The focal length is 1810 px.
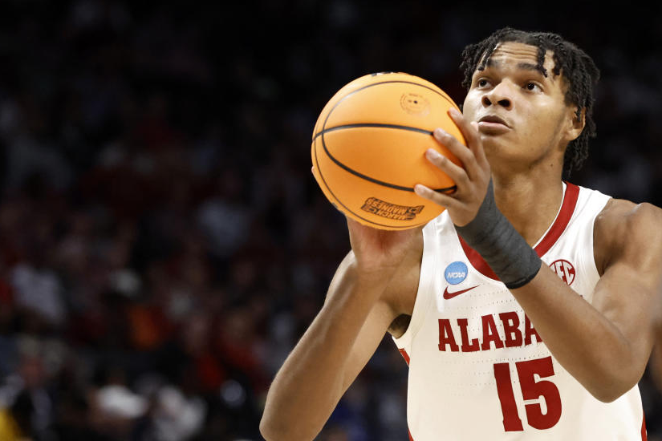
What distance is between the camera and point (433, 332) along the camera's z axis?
670cm

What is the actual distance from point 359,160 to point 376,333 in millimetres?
1519

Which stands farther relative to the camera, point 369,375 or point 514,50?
point 369,375

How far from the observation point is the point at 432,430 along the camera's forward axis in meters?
6.73

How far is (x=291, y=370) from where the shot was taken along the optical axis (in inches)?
240

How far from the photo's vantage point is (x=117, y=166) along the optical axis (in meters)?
19.3

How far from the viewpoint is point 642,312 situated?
580cm

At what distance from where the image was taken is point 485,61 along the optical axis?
22.5ft

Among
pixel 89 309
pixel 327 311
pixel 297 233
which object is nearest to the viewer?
pixel 327 311

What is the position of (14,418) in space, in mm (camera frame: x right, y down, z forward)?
(-2468, 1550, 14136)

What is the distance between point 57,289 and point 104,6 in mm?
6692

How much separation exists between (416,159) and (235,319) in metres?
12.6

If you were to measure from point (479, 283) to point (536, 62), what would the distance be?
85cm

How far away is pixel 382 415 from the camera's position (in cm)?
1753

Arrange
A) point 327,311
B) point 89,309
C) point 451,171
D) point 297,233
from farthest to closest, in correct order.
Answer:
1. point 297,233
2. point 89,309
3. point 327,311
4. point 451,171

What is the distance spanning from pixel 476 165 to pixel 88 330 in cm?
1143

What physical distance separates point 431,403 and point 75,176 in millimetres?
12678

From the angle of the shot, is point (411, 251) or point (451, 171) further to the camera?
point (411, 251)

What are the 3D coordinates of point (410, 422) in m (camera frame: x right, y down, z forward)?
(0.30, 0.78, 6.94)

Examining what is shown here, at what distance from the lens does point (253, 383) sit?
17.0 m

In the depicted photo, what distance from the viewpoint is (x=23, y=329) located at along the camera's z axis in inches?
611

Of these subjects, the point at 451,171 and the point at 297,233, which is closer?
the point at 451,171

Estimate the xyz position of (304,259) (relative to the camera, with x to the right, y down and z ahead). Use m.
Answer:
(-0.29, 0.43, 19.94)
